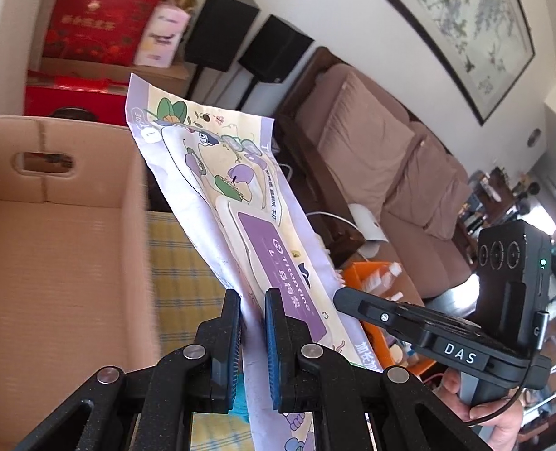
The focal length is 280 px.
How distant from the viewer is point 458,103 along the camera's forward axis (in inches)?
59.87

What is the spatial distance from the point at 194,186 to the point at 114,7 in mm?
545

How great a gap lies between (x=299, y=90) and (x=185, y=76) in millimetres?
616

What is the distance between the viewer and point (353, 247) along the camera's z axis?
75.4 centimetres

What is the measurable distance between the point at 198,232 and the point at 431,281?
5.152 ft

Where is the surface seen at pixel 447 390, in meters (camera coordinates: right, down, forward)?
(0.149, 0.139, 0.176)

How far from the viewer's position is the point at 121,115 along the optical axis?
1.606 ft

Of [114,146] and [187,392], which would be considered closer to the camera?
[187,392]

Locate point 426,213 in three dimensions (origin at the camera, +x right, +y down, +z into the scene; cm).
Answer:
(99.7, -7.7, 168.7)

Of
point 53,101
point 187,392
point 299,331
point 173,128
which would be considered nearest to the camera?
point 187,392

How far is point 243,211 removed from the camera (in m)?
0.172

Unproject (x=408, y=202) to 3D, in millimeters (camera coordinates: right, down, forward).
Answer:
(779, -137, 1532)

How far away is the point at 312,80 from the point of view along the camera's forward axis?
42.08 inches

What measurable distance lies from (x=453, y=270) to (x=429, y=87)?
1207 millimetres

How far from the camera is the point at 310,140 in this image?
3.543 ft

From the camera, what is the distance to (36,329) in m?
0.203

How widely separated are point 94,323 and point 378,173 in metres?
1.221

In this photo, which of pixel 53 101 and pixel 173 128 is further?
pixel 53 101

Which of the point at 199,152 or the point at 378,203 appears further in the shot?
the point at 378,203

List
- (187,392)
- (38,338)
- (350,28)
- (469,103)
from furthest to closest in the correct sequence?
(469,103) > (350,28) > (38,338) > (187,392)

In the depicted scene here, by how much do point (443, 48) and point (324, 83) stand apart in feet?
2.829

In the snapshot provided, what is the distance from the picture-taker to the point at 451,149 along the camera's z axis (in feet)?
6.244

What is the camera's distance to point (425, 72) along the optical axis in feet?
4.089
